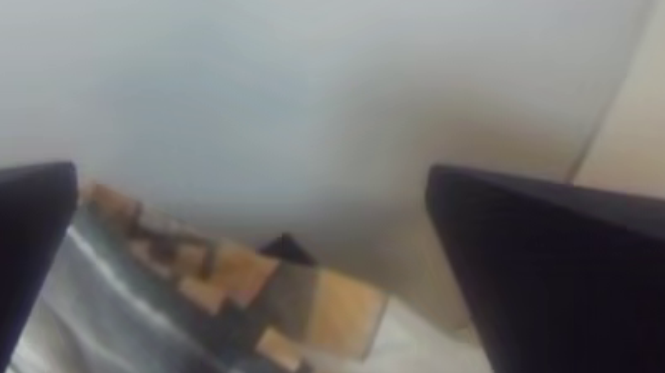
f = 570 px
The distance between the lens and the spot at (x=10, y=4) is 34.9 cm.
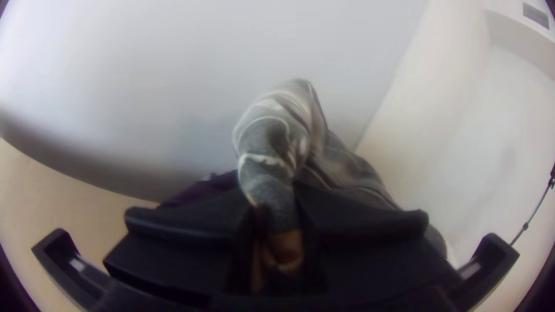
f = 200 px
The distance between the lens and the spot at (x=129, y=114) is 36.9 cm.
